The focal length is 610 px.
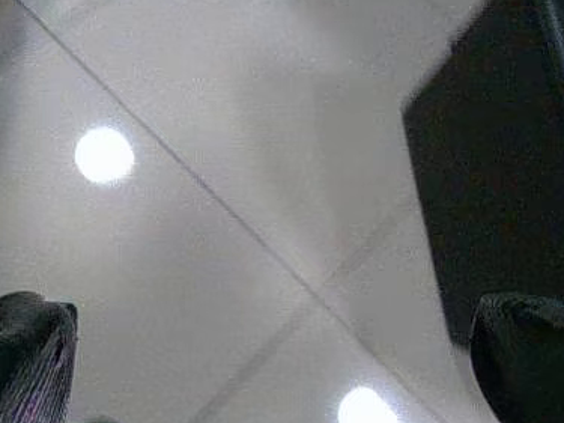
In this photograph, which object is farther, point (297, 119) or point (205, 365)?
point (297, 119)

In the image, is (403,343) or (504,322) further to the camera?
(403,343)

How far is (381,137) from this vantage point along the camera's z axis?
951mm

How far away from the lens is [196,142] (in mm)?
878

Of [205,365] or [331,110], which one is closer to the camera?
[205,365]

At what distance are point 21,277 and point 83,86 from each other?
0.960ft

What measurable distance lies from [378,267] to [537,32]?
0.35m

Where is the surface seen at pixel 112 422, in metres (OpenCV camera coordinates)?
(-0.204, 0.253, 0.699)

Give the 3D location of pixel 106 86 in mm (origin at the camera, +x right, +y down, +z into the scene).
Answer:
(-255, -180, 880)

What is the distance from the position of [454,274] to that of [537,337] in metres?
0.80

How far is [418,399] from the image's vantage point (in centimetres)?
80.8

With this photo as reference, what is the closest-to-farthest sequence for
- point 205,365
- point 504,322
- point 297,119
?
point 504,322 → point 205,365 → point 297,119

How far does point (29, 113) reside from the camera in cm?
84.5

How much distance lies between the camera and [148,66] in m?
0.91

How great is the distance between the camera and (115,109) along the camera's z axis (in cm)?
87.0

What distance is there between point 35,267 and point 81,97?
258mm

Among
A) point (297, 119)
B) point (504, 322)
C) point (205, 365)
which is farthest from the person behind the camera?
point (297, 119)

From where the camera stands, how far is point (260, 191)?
0.87 metres

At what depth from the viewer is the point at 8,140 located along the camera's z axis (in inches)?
32.59

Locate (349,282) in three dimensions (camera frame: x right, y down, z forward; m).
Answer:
(0.093, 0.099, 0.852)

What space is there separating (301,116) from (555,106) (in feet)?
1.18

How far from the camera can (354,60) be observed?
0.99 metres

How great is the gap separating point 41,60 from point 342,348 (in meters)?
0.59
